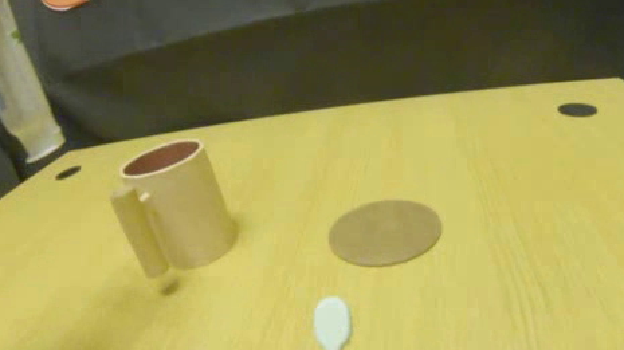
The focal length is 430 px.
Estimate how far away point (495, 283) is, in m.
0.275
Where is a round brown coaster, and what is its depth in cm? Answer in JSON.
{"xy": [383, 234], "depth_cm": 36.0}
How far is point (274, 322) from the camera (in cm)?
28.3
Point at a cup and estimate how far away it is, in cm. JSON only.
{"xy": [168, 200], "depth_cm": 32.6}
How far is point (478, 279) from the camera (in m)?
0.285
